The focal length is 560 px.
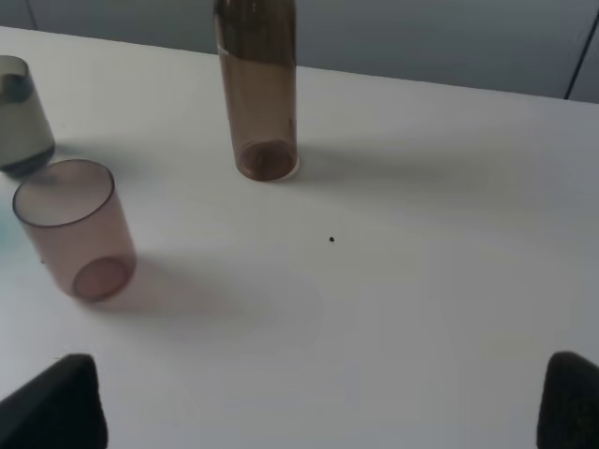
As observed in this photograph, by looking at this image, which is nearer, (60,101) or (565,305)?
(565,305)

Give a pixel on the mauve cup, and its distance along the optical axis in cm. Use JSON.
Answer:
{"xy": [75, 226], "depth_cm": 39.5}

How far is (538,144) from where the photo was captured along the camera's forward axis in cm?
57.2

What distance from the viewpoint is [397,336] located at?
41.7 cm

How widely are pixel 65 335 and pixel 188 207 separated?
154 millimetres

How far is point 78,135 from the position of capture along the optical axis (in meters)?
0.603

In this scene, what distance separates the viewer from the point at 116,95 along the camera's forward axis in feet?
2.137

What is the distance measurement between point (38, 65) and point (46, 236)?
1.307ft

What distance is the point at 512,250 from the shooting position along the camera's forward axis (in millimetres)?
472

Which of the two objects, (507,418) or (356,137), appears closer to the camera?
(507,418)

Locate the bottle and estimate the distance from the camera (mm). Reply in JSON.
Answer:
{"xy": [259, 89], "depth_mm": 483}

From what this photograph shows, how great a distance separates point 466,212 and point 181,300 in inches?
10.21

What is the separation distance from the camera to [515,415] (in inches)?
14.70

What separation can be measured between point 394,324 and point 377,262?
0.061m

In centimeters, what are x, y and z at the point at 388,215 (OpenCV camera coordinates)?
(8.2, -1.1, 50.5)

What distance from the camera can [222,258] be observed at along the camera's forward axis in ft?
1.561

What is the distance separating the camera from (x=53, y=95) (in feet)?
2.152

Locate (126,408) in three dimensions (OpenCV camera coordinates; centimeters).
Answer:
(-11.7, 12.3, 38.9)
